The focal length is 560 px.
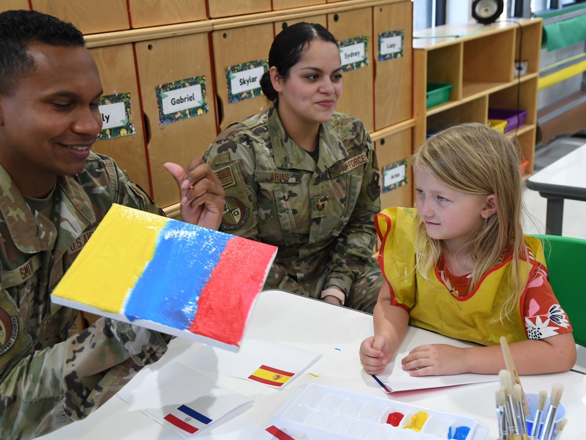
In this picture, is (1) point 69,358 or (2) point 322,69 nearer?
(1) point 69,358

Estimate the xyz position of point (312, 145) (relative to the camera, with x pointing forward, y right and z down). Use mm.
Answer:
(2030, 70, -270)

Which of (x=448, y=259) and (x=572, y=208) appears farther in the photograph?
(x=572, y=208)

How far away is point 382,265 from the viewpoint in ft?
4.60

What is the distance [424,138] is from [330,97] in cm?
144

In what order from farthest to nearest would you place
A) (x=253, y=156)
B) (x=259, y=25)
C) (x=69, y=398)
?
1. (x=259, y=25)
2. (x=253, y=156)
3. (x=69, y=398)

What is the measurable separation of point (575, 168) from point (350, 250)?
3.33 ft

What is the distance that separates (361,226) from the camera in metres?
2.10

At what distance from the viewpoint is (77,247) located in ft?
4.29

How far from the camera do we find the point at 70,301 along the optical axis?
29.7 inches

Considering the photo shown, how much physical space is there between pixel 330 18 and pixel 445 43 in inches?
39.2

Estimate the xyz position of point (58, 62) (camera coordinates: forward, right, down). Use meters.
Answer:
(1.07, -0.45, -0.30)

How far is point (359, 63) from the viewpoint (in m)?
2.78

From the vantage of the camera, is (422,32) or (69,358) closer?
(69,358)

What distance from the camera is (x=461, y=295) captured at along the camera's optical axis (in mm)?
1288

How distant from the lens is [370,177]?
2.11 m

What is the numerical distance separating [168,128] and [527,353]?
1.47m

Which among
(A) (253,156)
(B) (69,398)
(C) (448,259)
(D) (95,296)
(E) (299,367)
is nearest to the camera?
(D) (95,296)

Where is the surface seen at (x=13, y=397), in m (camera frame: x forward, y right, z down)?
(0.96, -0.48, 0.31)

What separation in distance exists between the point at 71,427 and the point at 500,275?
914 millimetres

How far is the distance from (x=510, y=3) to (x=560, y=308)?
481cm

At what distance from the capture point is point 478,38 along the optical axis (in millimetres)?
4045

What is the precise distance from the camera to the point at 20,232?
1148mm
